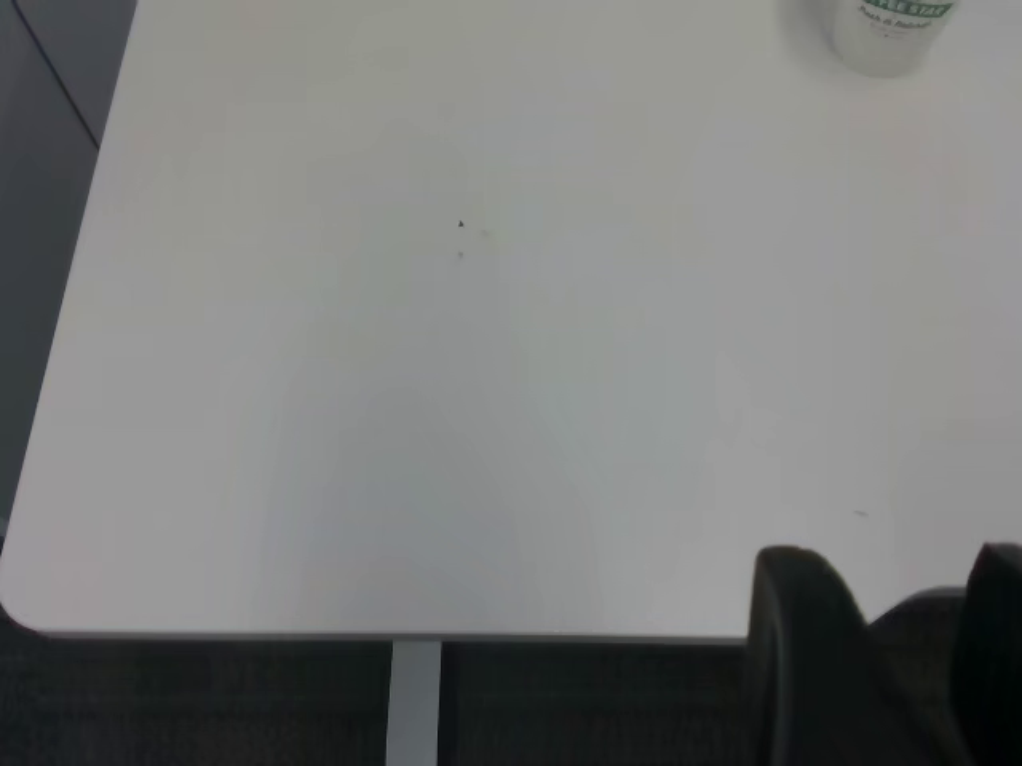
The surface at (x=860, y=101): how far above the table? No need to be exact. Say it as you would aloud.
Zero millimetres
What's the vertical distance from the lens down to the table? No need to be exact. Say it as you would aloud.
Four hundred seventy-nine millimetres
